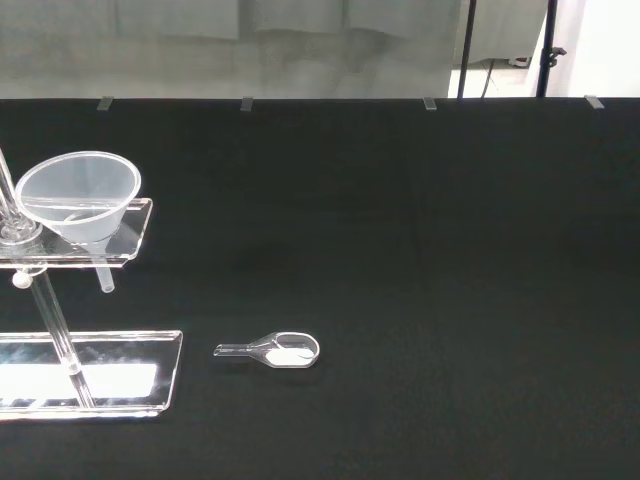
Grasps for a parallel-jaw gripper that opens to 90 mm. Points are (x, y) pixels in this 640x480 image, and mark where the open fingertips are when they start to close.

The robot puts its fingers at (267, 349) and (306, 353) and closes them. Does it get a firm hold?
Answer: No

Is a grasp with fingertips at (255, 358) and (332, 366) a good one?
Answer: No

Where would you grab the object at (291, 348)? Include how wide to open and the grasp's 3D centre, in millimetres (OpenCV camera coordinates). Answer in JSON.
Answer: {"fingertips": [[284, 374], [290, 324]], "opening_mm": 65, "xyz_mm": [-36, 110, 623]}

